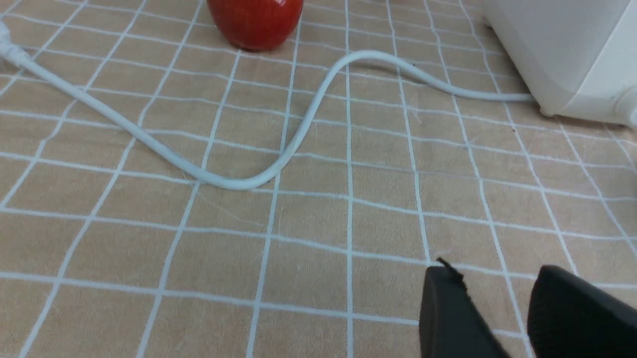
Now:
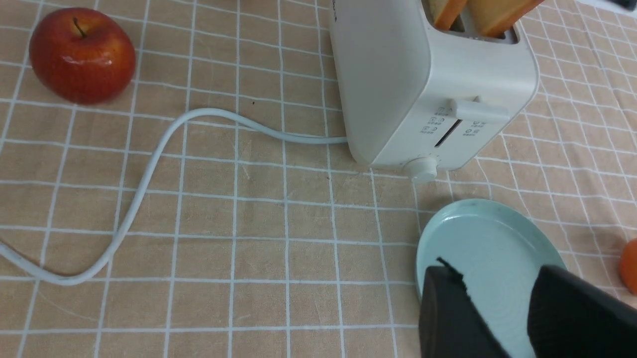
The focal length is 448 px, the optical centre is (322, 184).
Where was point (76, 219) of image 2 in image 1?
[241, 134]
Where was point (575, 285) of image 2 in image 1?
on the gripper
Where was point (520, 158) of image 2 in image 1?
out of view
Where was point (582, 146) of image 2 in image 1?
out of view
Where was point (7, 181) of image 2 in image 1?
[173, 97]
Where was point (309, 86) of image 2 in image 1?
[470, 56]
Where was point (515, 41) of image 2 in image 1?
out of view
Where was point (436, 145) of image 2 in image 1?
out of view
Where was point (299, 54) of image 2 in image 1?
[454, 34]
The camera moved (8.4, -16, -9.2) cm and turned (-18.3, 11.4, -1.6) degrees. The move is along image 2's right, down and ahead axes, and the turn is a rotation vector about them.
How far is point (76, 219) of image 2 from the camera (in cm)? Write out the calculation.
In image 1: (241, 134)
Lens distortion: small
With the camera's turn undone = (241, 134) rotated by (18.3, -11.4, 1.6) degrees = (134, -35)
Parallax in y = -35 - 219 = -254 px
Pixels from centre = -35 - 184 = -219 px
Depth = (focal length × move down - pixels from centre × move ahead) / parallax = (448 × (-16) - (-219) × (-9.2)) / (-254) = (-7168 - 2014.8) / (-254) = -9182.8 / (-254) = 36.2 cm
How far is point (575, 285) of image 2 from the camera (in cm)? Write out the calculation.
In image 1: it moves with the camera, so can't triangulate
Estimated depth ≈ 10.2 cm
